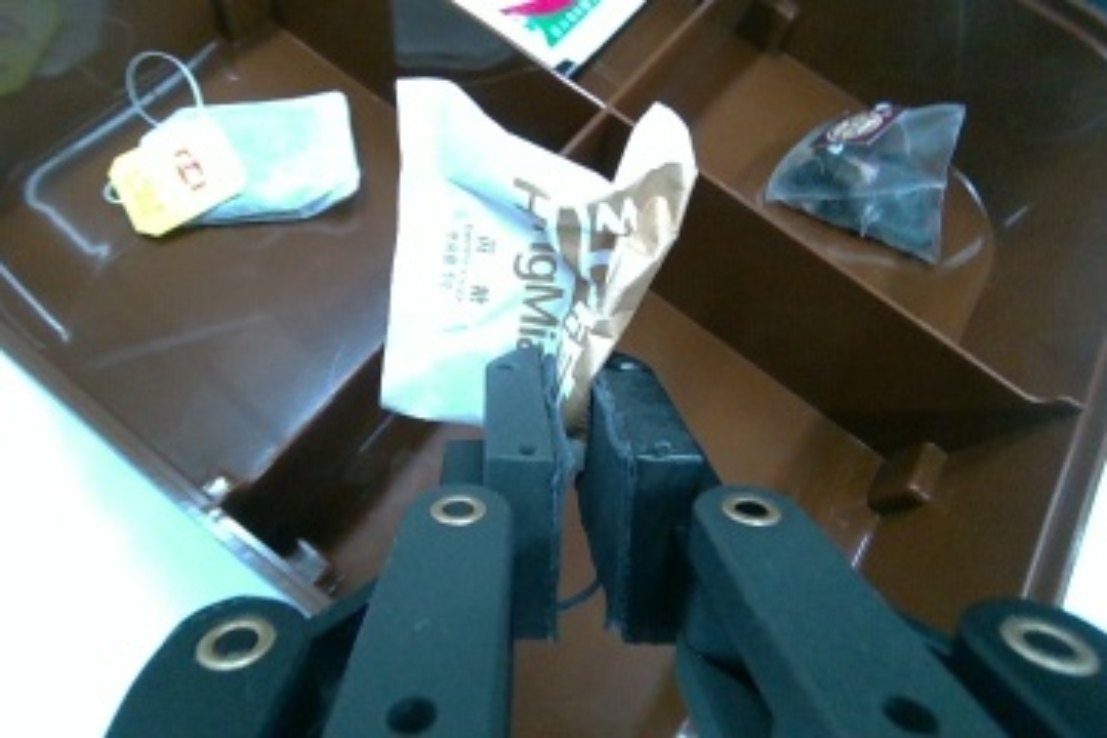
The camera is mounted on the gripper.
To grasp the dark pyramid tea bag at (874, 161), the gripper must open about 4.9 centimetres.
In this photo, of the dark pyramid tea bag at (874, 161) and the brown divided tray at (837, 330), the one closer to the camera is the brown divided tray.
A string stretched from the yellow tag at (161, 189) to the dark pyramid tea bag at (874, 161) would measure 20.8 centimetres.
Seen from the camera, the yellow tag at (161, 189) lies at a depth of 18.0 centimetres.
